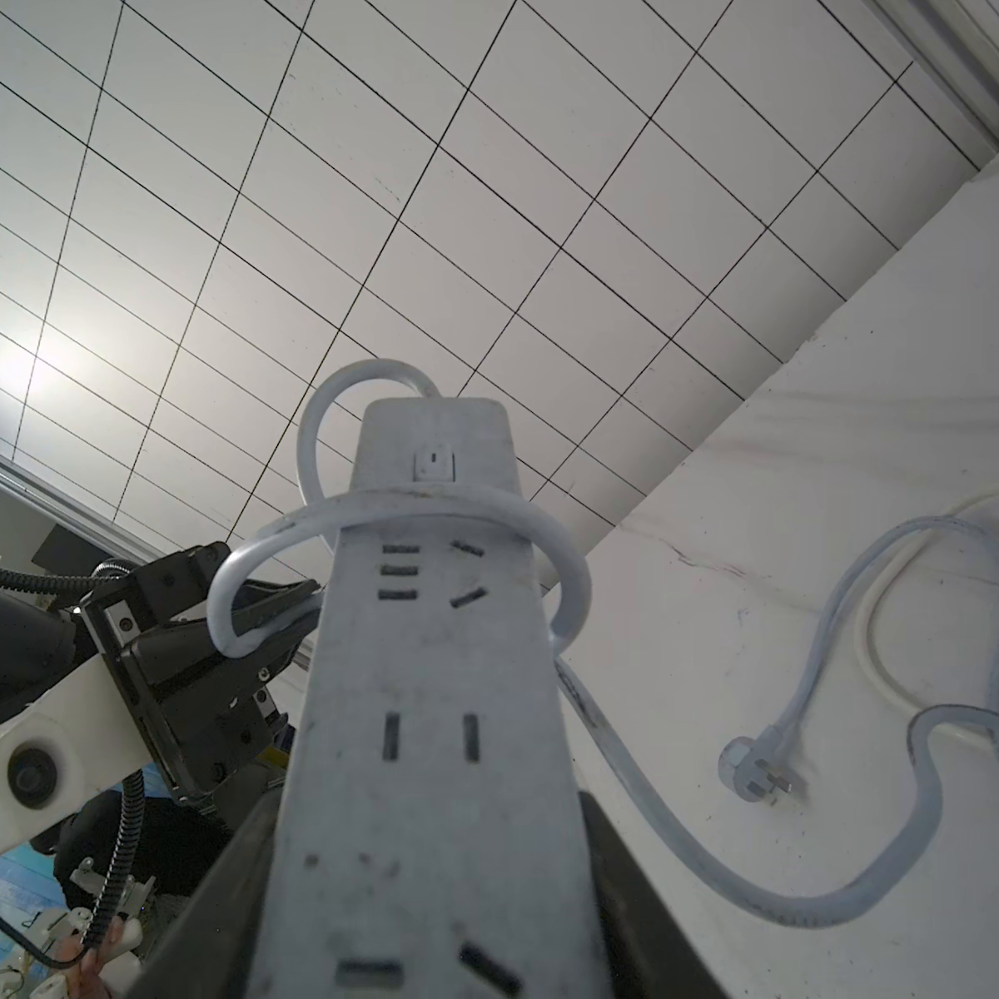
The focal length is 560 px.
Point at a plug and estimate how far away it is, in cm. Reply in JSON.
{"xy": [756, 775], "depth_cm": 38.8}
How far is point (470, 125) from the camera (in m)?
0.579
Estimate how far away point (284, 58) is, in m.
0.571
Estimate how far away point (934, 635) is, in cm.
34.2
